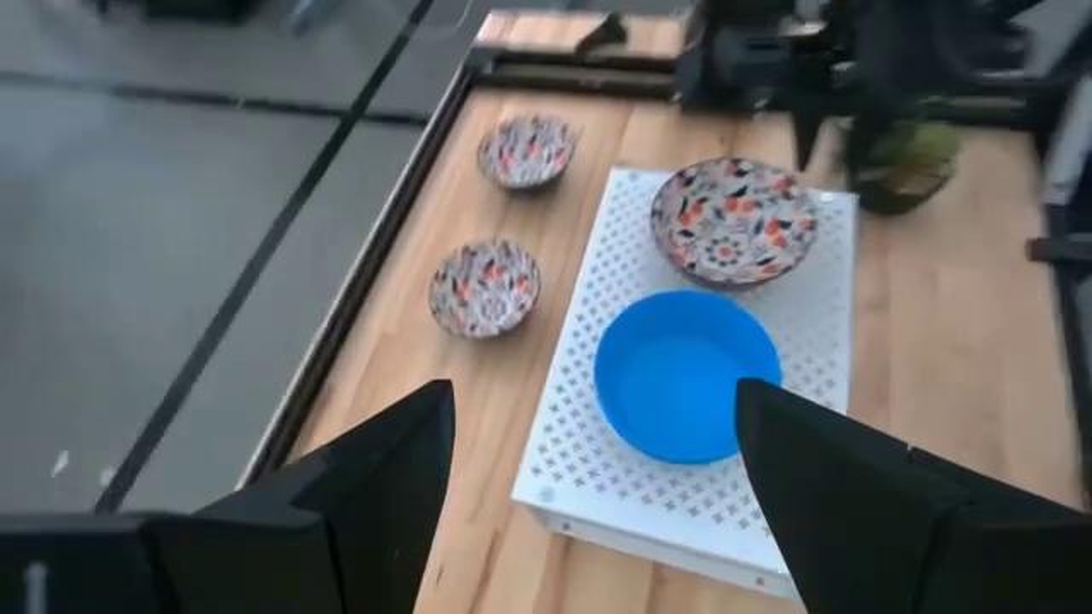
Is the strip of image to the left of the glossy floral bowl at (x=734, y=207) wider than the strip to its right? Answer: yes
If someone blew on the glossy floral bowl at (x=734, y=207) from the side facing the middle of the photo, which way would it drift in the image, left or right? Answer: right
